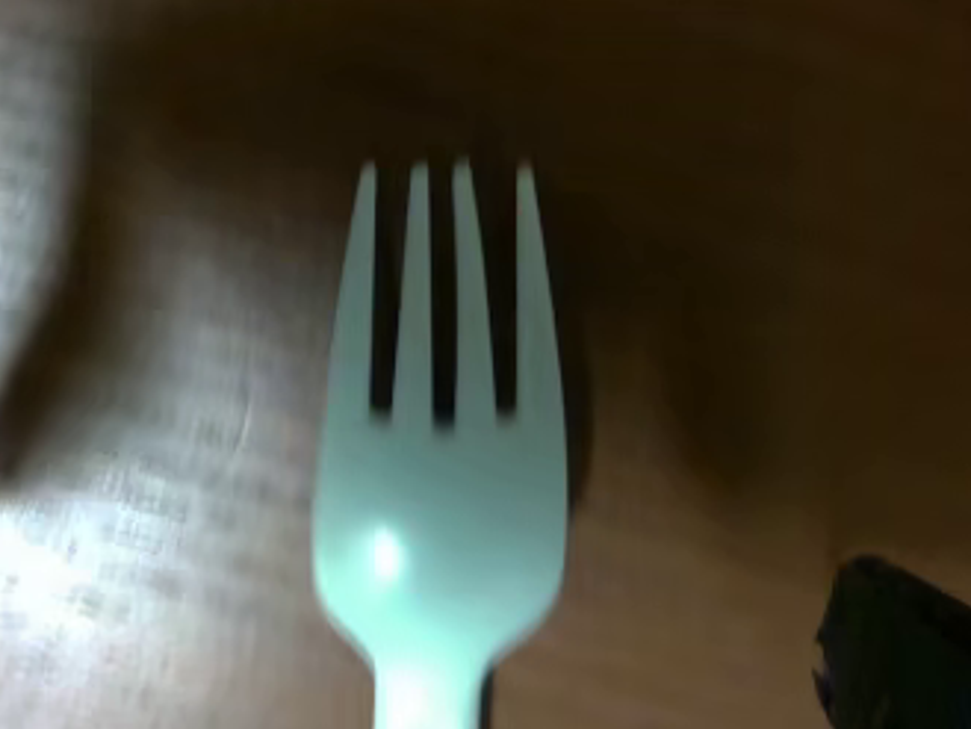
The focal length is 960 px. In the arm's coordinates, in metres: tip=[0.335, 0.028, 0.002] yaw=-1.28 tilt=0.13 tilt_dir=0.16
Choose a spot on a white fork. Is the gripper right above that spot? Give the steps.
White fork: at (438, 494)
Spot straight below the gripper: (363, 599)
Error right in the image ≈ 0.008 m
Error up in the image ≈ 0.011 m
Image right, in the arm's axes = (cos(yaw), sin(yaw)) = (cos(-1.28), sin(-1.28)) = (0.287, -0.958)
Image up, in the arm's axes = (-sin(yaw), cos(yaw)) = (0.958, 0.287)
Move = error right * image right + error up * image up = 0.008 * (0.287, -0.958) + 0.011 * (0.958, 0.287) = (0.013, -0.005) m
Target = tip + move = (0.335, 0.028) + (0.013, -0.005) = (0.348, 0.023) m
Length of the move = sqrt(0.013^2 + (-0.005)^2) = 0.014 m
Lined up (within 0.02 m)? 0.014 < 0.02, so yes
